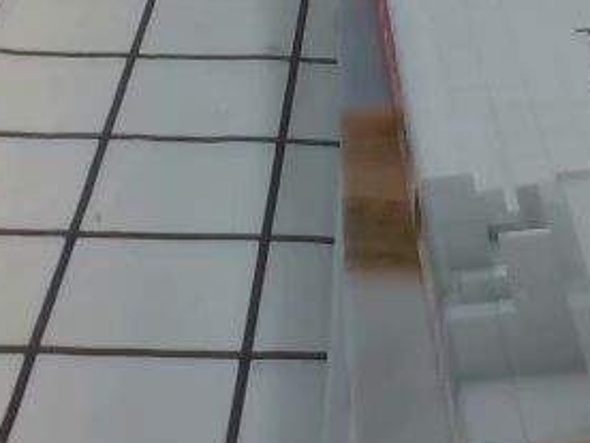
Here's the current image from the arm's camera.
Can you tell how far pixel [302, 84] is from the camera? About 0.373 metres.
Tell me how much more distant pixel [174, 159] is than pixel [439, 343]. 0.103 metres.
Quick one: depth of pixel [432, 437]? About 0.263 metres.
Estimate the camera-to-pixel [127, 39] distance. That's 0.396 metres.
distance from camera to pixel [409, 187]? Depth: 0.304 metres.
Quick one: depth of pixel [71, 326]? 0.305 metres.
